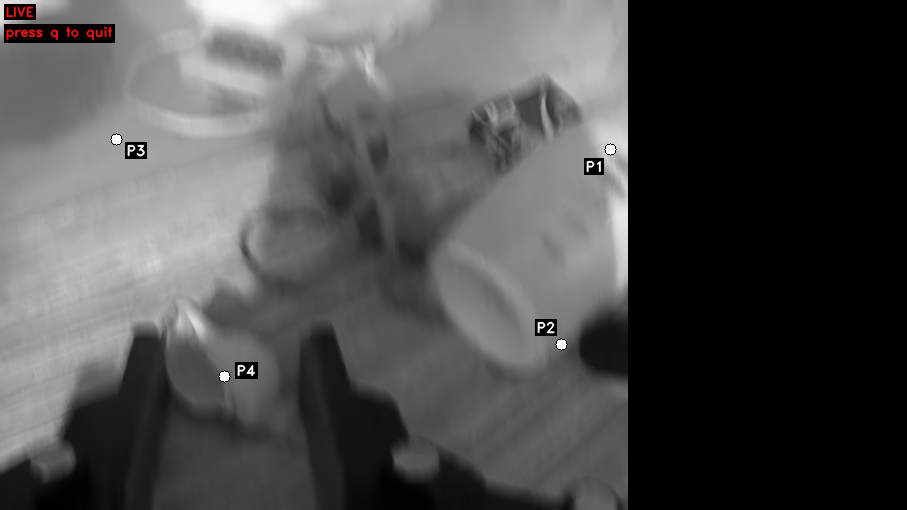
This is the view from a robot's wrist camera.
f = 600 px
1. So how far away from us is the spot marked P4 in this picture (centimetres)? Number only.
12.1
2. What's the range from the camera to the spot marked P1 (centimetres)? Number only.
14.9
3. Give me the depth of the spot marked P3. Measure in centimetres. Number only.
13.5
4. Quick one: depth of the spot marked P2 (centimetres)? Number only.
13.4
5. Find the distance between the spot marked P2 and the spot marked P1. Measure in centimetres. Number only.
5.6
